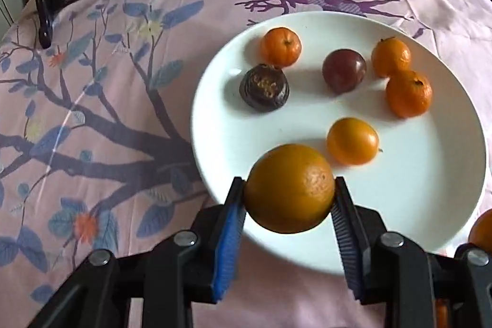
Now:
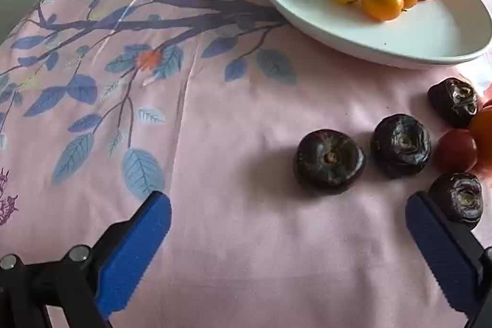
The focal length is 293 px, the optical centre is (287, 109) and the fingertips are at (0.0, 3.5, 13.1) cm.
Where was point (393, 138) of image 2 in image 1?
out of view
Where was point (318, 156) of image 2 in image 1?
out of view
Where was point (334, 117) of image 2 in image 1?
[278, 320]
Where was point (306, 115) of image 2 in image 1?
[248, 316]
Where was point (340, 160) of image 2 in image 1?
out of view
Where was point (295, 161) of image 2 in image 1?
out of view
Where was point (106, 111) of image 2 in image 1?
[58, 285]
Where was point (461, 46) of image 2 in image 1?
[446, 208]
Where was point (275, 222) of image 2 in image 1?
out of view
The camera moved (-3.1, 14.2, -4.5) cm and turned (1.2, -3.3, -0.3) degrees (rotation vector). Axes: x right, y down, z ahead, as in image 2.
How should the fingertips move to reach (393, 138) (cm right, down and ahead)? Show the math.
In image 1: out of view, so can't triangulate
Depth by eye ≈ 17.2 cm
Right of the camera ≈ 6.6 cm
Down from the camera ≈ 1.8 cm
Offset = (right, down, depth) - fingertips = (6.6, 1.8, 17.2) - (0.0, 3.5, 13.1) = (6.6, -1.7, 4.1) cm
Is that point where the fingertips would close? no
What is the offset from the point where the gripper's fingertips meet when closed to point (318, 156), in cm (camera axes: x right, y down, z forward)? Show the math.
In image 1: out of view, so can't triangulate
Depth by eye ≈ 16.3 cm
Right of the camera = (x - centre x) × depth / focal length = (318 - 287) × 16.3 / 293 = 1.7 cm
Down from the camera = (y - centre y) × depth / focal length = (156 - 109) × 16.3 / 293 = 2.6 cm
Offset = (right, down, depth) - fingertips = (1.7, 2.6, 16.3) - (0.0, 3.5, 13.1) = (1.7, -0.9, 3.2) cm
Is that point where the fingertips would close? no
